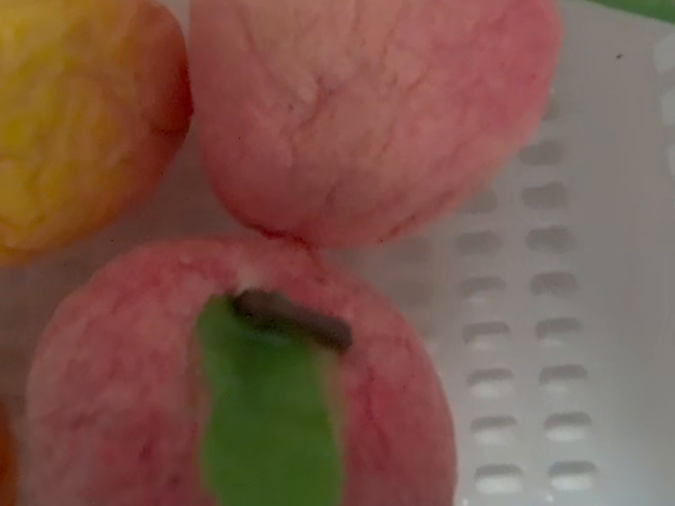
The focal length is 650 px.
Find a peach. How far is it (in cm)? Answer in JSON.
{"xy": [376, 11], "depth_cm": 9.0}
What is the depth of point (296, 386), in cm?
8.5
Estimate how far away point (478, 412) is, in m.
0.141
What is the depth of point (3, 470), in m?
0.115
